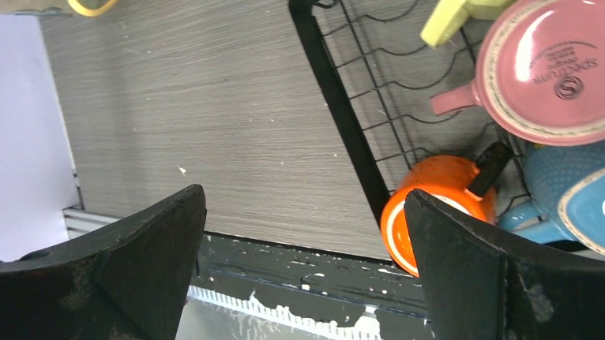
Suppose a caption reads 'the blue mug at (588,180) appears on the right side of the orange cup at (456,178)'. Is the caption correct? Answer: yes
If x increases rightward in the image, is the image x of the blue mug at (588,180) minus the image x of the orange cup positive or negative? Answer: positive
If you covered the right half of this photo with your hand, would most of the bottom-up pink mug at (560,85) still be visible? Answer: no
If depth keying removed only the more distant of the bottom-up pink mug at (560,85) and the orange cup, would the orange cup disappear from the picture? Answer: yes
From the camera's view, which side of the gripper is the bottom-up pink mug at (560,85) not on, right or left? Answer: left
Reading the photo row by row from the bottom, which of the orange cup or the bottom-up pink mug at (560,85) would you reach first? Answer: the orange cup
